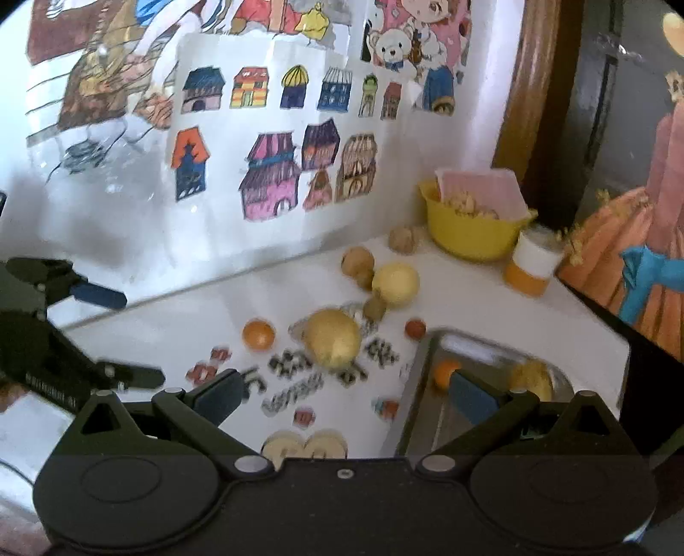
**How far is pixel x=374, y=144 to pixel x=562, y=300 in cm?**
About 42.2 cm

**Depth check: which is nearer the camera, pixel x=461, y=349 or pixel x=374, y=144?**
Pixel x=461, y=349

**how much farther is pixel x=120, y=85 compared to pixel x=193, y=400
(in cm)**
About 10.5 cm

**is pixel x=293, y=489 behind pixel x=562, y=300 depth-wise
Answer yes or no.**
No

**What's the depth to pixel x=210, y=322 in cm?**
About 33.5 cm

**How far is pixel x=120, y=85 located from pixel x=210, y=322 in cm?**
About 27.2 cm

